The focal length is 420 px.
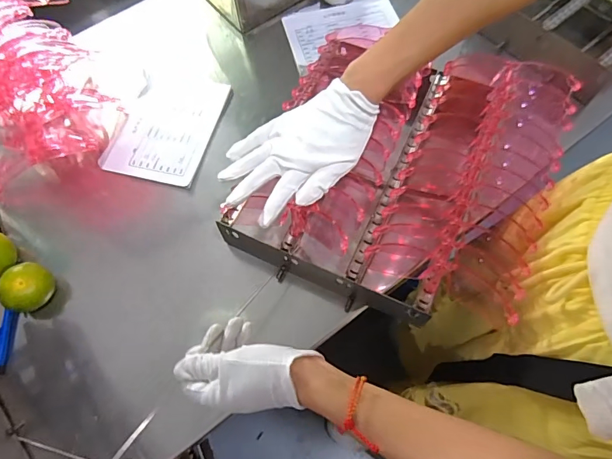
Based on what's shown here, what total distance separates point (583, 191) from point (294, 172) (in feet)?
0.90

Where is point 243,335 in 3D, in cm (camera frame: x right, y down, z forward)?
(-5.9, 10.1, 40.0)

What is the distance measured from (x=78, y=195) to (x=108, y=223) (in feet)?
0.21

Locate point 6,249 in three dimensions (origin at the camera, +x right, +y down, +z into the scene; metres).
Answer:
(-0.353, 0.024, 0.497)

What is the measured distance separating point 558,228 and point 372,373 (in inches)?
29.65

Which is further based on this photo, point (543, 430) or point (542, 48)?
point (542, 48)

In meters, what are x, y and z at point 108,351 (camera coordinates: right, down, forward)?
(-0.308, 0.191, 0.657)

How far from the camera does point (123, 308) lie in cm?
69.7

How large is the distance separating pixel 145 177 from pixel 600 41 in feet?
2.24

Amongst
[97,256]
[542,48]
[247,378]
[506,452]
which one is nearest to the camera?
[506,452]

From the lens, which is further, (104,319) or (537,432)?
(104,319)

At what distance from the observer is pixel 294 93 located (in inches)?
19.66

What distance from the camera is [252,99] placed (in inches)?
24.29

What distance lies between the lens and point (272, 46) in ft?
2.18

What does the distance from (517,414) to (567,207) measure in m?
0.21

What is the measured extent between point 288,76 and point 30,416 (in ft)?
1.80

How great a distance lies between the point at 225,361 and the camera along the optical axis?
36.6cm

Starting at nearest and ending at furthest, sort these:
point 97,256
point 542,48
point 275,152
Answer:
point 275,152 → point 97,256 → point 542,48

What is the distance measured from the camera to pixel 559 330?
35.8 centimetres

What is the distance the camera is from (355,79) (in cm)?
40.8

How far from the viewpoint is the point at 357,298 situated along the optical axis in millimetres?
473

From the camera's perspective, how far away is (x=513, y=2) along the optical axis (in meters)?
0.35

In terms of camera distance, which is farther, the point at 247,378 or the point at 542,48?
the point at 542,48
